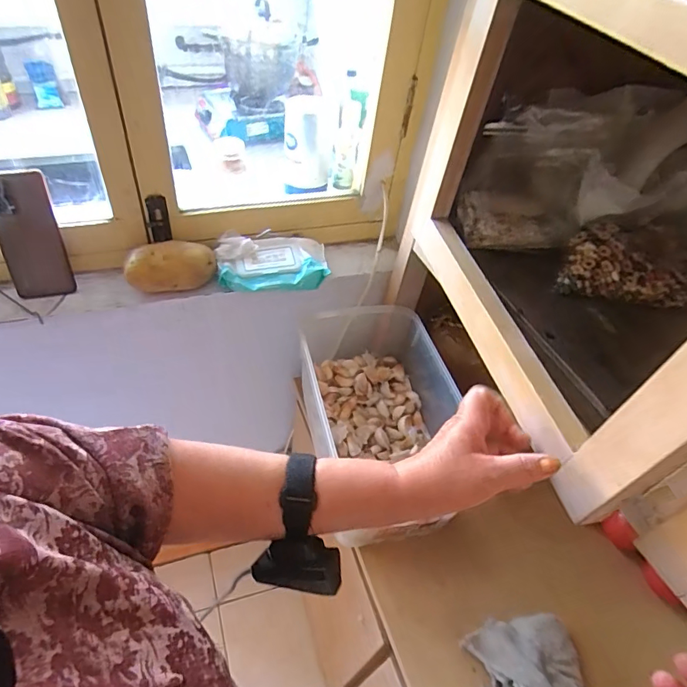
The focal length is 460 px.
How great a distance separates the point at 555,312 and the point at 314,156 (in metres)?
0.48

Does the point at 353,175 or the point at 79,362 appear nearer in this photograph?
the point at 79,362

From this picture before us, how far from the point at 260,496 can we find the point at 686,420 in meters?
0.28

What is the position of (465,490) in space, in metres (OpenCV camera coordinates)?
(0.088, 0.109, 0.342)

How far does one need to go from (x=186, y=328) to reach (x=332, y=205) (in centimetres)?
30.6

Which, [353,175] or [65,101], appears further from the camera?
[65,101]

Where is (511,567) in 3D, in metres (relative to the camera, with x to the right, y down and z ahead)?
(0.234, 0.320, 0.661)

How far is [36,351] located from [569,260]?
0.73m

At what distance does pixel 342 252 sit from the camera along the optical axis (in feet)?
2.55

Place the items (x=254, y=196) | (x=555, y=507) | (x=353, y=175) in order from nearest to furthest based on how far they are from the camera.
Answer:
(x=555, y=507) → (x=254, y=196) → (x=353, y=175)

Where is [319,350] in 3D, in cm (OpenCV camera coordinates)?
(-4.7, 1.5, 80.5)

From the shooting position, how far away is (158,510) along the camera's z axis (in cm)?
30.8

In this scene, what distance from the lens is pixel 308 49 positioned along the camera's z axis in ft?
5.45

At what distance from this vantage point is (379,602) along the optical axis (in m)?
0.60

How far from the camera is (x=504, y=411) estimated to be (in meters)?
0.41

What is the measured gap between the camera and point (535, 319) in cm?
55.8

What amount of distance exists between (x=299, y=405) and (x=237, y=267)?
0.988ft

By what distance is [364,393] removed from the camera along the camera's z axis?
0.73 metres

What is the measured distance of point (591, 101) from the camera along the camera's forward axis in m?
0.66

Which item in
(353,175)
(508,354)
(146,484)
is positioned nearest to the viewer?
(146,484)

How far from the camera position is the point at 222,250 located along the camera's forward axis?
671 mm

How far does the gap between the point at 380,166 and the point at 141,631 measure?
2.224 feet

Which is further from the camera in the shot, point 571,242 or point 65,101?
point 65,101
